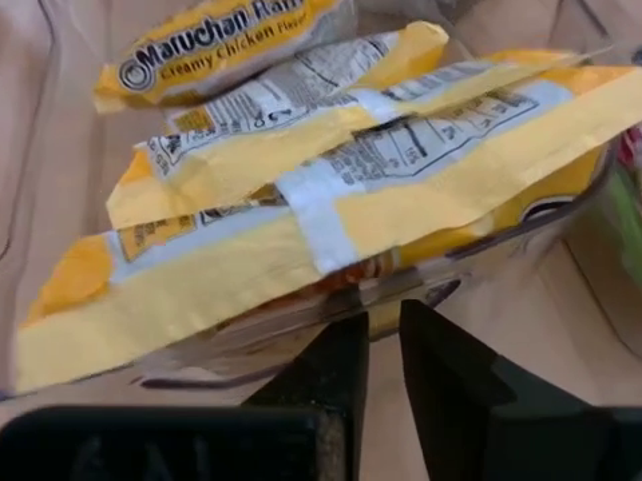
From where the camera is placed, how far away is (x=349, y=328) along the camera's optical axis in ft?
0.28

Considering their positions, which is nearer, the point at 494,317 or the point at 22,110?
the point at 494,317

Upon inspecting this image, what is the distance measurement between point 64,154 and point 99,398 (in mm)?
177

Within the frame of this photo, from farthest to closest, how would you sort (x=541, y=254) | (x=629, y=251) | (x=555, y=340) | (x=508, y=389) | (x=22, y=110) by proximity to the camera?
(x=22, y=110)
(x=541, y=254)
(x=555, y=340)
(x=629, y=251)
(x=508, y=389)

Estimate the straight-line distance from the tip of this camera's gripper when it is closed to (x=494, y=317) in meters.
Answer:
0.12

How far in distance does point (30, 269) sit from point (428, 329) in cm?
26.0

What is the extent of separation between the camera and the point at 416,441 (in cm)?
18.2

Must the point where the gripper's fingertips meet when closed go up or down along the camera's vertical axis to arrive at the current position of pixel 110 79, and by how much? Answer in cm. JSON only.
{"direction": "up", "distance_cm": 9.2}

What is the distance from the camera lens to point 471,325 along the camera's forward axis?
0.657 ft

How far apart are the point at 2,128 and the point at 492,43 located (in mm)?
359

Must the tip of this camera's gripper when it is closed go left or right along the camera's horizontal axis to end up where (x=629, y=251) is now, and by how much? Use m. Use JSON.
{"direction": "right", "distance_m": 0.111}

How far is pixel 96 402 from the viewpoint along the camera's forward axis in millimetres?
213

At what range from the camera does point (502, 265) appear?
8.34 inches

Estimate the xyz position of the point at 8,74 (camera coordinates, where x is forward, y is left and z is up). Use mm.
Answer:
(357, 252, 135)

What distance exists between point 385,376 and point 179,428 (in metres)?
0.17

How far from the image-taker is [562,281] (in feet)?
0.67

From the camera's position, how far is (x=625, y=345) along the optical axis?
0.611 feet

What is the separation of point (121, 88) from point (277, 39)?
7.4cm

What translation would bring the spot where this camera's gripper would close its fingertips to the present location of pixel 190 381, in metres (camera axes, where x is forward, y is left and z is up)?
(0.102, 0.078, -0.049)

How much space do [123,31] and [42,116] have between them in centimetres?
10.0

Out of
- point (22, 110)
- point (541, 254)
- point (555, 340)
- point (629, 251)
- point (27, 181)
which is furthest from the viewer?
point (22, 110)

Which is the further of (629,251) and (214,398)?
(214,398)

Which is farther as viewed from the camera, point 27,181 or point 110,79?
point 27,181

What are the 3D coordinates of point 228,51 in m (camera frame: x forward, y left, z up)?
(0.186, 0.040, 0.081)

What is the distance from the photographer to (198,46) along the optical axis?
18.5 centimetres

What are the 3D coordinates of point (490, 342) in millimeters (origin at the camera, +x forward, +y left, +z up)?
(195, -78, -47)

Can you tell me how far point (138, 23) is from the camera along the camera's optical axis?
366 mm
